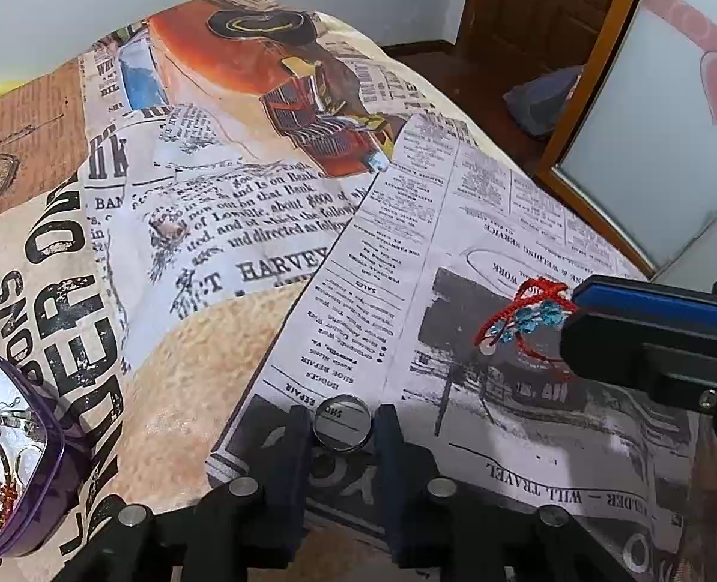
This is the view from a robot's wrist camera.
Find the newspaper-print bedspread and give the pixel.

(235,249)

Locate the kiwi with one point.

I can't find the kiwi in this picture.

